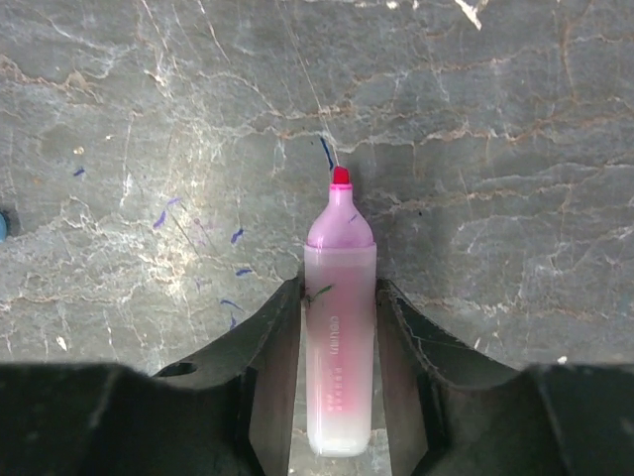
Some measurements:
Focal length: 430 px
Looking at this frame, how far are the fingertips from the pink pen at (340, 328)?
1.6 centimetres
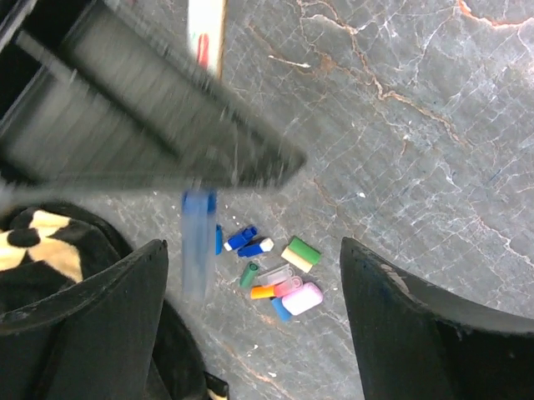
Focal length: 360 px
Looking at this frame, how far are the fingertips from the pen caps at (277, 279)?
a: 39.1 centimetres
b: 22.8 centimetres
b
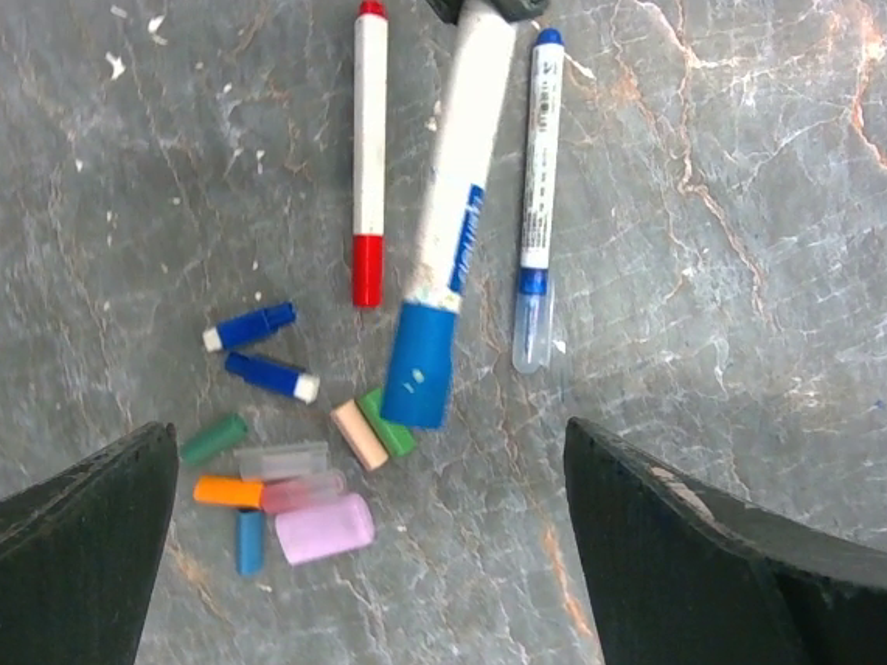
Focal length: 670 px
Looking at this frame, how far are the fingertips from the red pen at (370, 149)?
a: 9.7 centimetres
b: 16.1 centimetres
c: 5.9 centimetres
b
